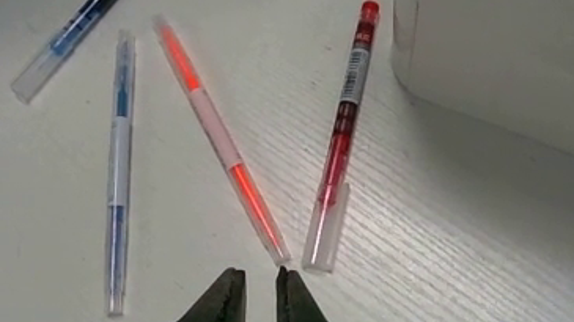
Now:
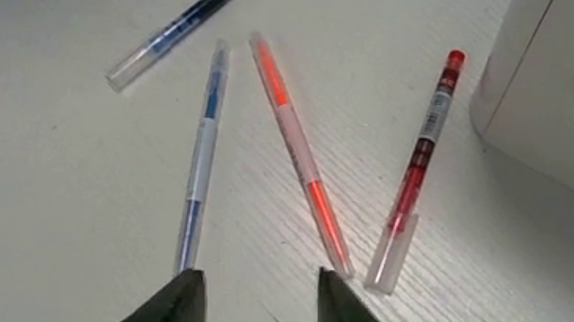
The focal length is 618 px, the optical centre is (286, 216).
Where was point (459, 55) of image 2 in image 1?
[373, 6]
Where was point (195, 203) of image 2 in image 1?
[118, 208]
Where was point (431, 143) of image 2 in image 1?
[353, 105]
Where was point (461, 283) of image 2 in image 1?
[403, 248]
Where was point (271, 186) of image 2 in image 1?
[194, 177]
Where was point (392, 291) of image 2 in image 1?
[332, 268]
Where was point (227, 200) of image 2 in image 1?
[151, 199]
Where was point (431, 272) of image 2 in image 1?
[371, 242]
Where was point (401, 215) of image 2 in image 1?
[331, 188]
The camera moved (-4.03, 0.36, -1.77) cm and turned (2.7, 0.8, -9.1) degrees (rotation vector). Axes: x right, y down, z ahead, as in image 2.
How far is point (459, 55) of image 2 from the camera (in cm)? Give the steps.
In image 1: (373, 6)
Lens distortion: small
Without the rotation = (373, 6) rotated by (-2.7, -0.8, 9.1) degrees = (392, 54)
Parallax in x = 392 - 459 = -67 px
Pixels from centre = 392 - 286 = 106 px
Depth = (focal length · move right - pixels from centre · move ahead) / parallax = (618 · (-4.03) - 106 · (-1.77)) / (-67) = (-2490.54 - (-187.62)) / (-67) = -2302.92 / (-67) = 34.4 cm
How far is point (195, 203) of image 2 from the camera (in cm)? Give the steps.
In image 1: (118, 208)
Lens distortion: small
Without the rotation = (118, 208) rotated by (-2.7, -0.8, 9.1) degrees = (110, 210)
Parallax in x = 110 - 195 = -85 px
Pixels from centre = 110 - 286 = -176 px
Depth = (focal length · move right - pixels from centre · move ahead) / parallax = (618 · (-4.03) - (-176) · (-1.77)) / (-85) = (-2490.54 - 311.52) / (-85) = -2802.06 / (-85) = 33.0 cm
